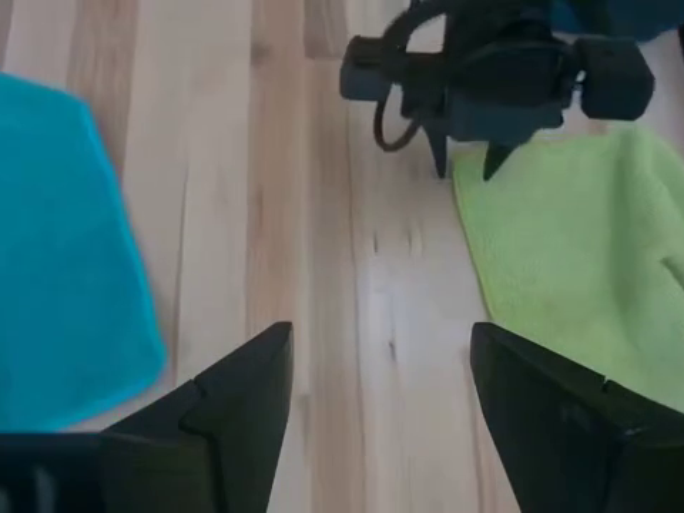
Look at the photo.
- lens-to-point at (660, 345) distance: 35 cm
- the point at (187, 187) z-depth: 33 cm
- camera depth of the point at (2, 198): 30 cm
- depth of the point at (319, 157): 35 cm
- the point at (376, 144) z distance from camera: 36 cm
